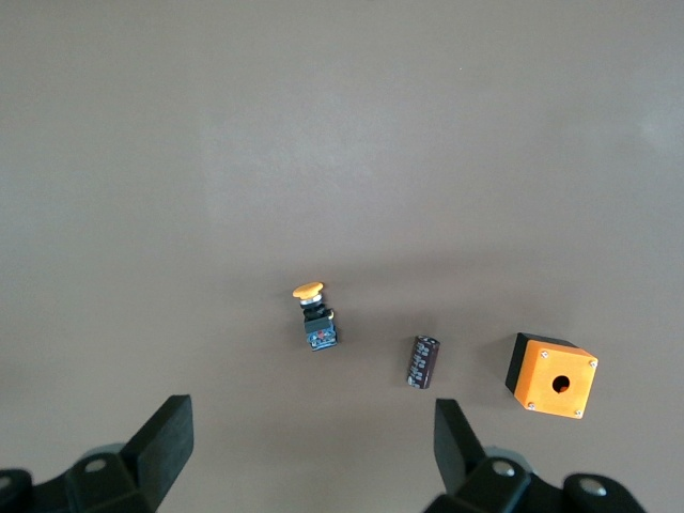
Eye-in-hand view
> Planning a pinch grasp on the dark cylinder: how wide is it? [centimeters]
3.3 centimetres.
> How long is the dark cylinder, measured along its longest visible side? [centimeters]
6.6 centimetres.
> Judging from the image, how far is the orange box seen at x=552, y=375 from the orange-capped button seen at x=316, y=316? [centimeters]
28.7 centimetres.
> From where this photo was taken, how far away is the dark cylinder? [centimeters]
51.8 centimetres.
